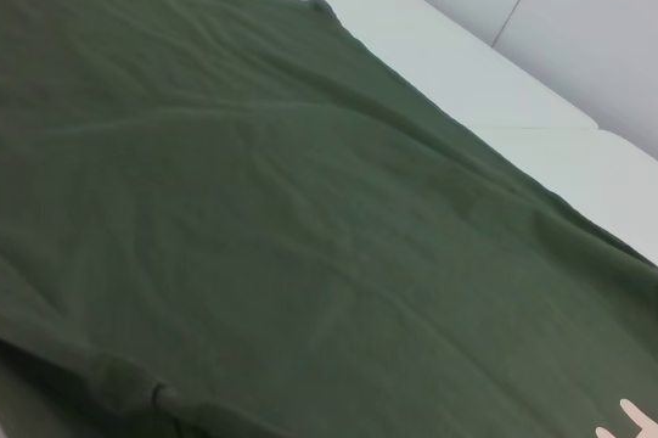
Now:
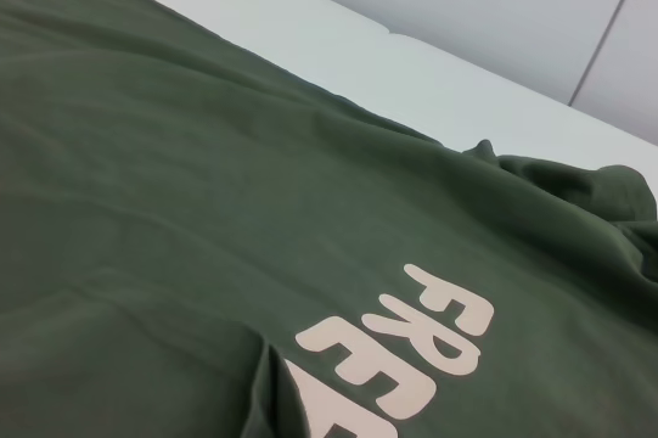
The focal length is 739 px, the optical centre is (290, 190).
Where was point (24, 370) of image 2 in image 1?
[281, 427]
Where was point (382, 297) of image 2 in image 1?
[598, 430]
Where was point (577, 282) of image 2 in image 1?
out of view
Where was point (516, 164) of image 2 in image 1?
out of view
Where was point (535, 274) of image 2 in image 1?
out of view
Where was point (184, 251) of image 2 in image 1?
[412, 335]
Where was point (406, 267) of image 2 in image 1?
[622, 401]
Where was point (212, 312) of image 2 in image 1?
[438, 407]
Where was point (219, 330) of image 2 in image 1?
[446, 429]
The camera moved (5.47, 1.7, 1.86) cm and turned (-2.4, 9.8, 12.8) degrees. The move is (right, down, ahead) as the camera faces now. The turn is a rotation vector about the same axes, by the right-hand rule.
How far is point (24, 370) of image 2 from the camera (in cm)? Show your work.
Same point in image 1: (281, 427)
Lens distortion: small
Corrected for the turn = (281, 427) rotated by (2.4, -9.8, -12.8) degrees = (205, 406)
Parallax in x = 205 − 24 = 181 px
Pixels from centre = 205 − 290 = -85 px
Depth = (focal length × move right − pixels from centre × move ahead) / parallax = (739 × 5.47 − (-85) × 1.86) / 181 = (4042.33 − (-158.1)) / 181 = 4200.43 / 181 = 23.2 cm
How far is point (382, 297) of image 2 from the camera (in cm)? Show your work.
Same point in image 1: (598, 430)
Lens distortion: small
Corrected for the turn = (598, 430) rotated by (2.4, -9.8, -12.8) degrees = (495, 328)
Parallax in x = 495 − 382 = 113 px
Pixels from centre = 495 − 290 = 205 px
Depth = (focal length × move right − pixels from centre × move ahead) / parallax = (739 × 5.47 − 205 × 1.86) / 113 = (4042.33 − 381.3) / 113 = 3661.03 / 113 = 32.4 cm
